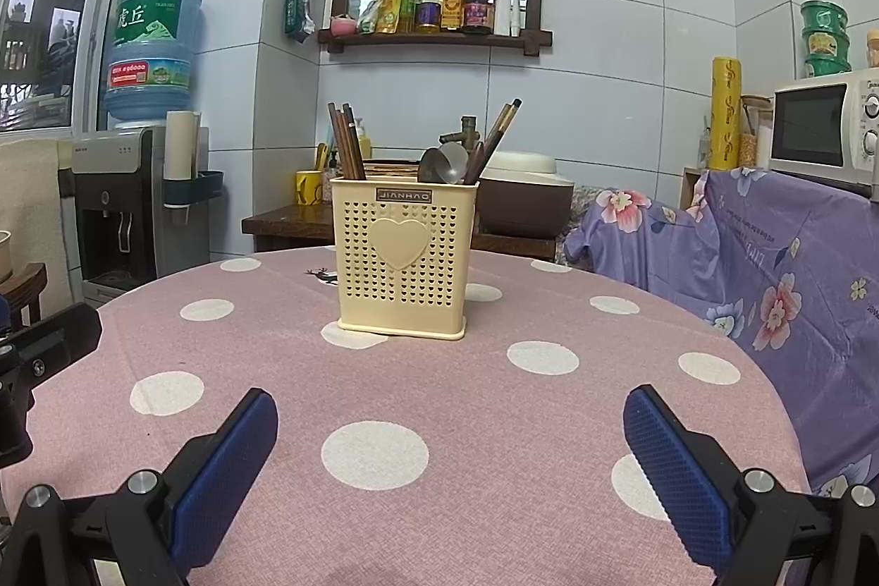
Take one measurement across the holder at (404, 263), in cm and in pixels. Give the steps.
True size ~ 13.1 cm
Opposite edges: (337, 251), (468, 262)
Size in the image = sqrt((468 - 337)**2 + (262 - 251)**2) = 131 px
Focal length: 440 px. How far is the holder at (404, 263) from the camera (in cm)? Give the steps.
Depth = focal length * true size / size in the image = 440 * 13.1 / 131 = 44.0 cm
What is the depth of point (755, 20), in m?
1.00
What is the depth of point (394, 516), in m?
0.21
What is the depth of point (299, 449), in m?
0.26
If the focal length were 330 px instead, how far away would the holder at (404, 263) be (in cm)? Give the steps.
Depth = focal length * true size / size in the image = 330 * 13.1 / 131 = 33.0 cm
